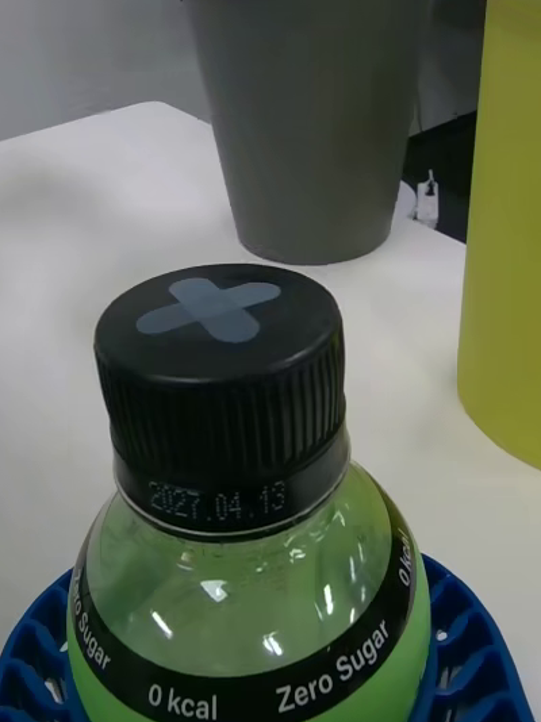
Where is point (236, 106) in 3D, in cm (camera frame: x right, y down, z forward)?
(-2.7, -19.7, 41.4)

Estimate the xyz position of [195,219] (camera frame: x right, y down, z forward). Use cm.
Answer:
(-8.3, -15.5, 58.7)

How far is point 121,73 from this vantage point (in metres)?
1.713

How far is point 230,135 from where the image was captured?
44.0 cm

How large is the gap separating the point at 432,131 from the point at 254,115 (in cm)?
264.4

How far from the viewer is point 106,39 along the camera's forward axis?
1633mm

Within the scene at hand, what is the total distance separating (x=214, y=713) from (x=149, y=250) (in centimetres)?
50.3

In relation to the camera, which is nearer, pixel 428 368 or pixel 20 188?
pixel 428 368

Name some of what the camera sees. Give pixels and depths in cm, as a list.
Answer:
- gray bin [310,92]: 38.5 cm
- green bin [526,200]: 23.1 cm

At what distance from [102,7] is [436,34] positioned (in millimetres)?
1543

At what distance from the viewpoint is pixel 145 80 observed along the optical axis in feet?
5.809

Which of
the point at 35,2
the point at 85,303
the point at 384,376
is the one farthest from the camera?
the point at 35,2

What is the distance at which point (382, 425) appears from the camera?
346 millimetres

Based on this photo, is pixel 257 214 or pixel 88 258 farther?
pixel 88 258

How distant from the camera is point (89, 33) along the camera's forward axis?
159.8cm

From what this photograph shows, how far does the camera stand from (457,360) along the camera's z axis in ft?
1.176

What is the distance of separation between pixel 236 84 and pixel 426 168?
224.8cm

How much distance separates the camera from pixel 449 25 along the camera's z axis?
2432mm
